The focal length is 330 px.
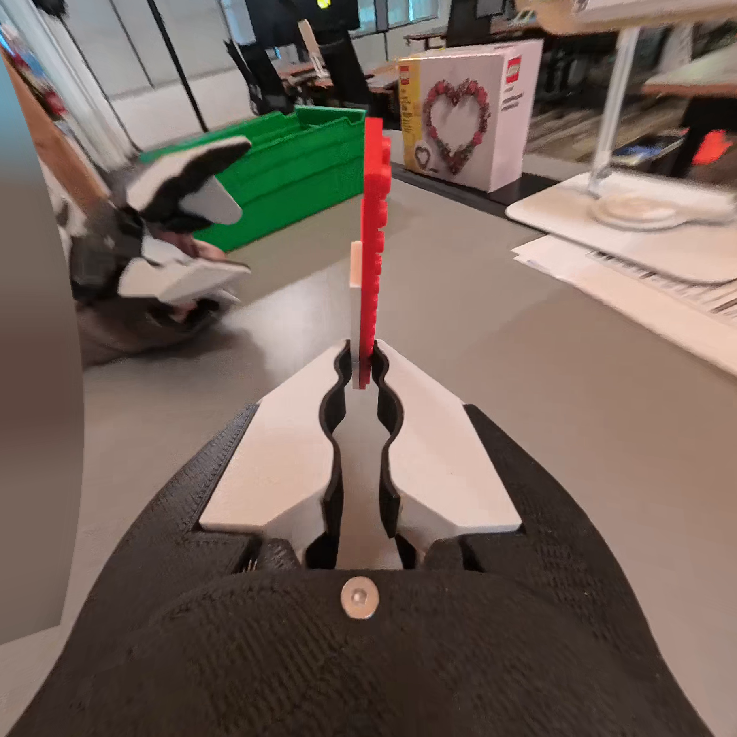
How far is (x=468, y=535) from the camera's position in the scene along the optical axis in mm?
63

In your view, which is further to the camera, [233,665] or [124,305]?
[124,305]

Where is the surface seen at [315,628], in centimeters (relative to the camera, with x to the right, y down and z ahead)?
(-0.8, 3.7, 4.6)

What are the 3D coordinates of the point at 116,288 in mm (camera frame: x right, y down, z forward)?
(-173, -54, 221)

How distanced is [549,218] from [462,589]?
42.4 centimetres

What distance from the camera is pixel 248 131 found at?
560 millimetres

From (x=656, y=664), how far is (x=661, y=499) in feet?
0.541

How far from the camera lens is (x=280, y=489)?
2.78 inches

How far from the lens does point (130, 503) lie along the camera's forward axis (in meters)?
0.208

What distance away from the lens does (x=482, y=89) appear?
0.390 metres

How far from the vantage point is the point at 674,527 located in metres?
0.160

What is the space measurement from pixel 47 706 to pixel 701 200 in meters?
0.541

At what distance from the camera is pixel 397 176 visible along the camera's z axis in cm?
55.4

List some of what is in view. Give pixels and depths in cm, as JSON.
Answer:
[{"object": "assembly", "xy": [372, 235], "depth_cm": 7.4}, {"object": "lego box", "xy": [458, 117], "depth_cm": 43.4}]

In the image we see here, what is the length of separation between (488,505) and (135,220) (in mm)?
293

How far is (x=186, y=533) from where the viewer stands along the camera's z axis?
0.204 feet

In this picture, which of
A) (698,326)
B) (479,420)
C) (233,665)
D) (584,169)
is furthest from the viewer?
(584,169)
